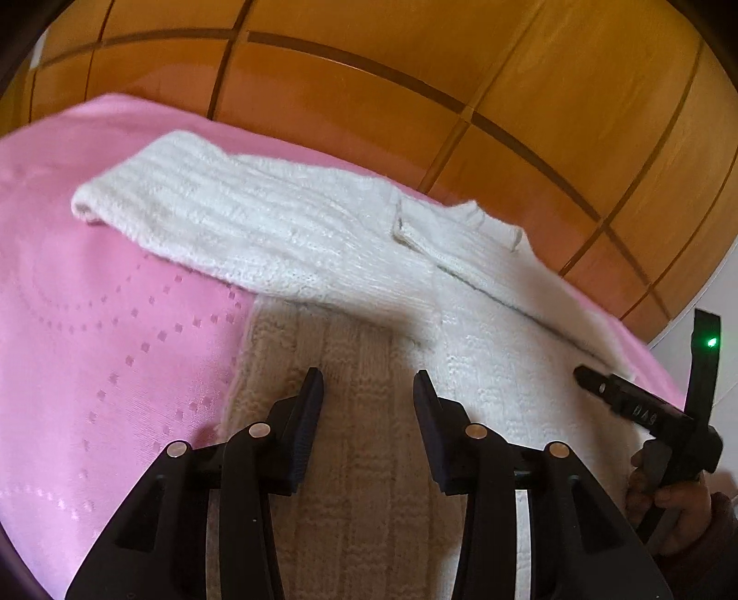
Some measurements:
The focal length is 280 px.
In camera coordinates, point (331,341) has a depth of 0.134 m.
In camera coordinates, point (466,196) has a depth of 0.444 m.
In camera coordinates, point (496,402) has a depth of 0.145 m.
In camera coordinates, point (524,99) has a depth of 0.304 m.
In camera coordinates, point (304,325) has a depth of 0.134 m.
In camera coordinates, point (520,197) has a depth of 0.432 m.
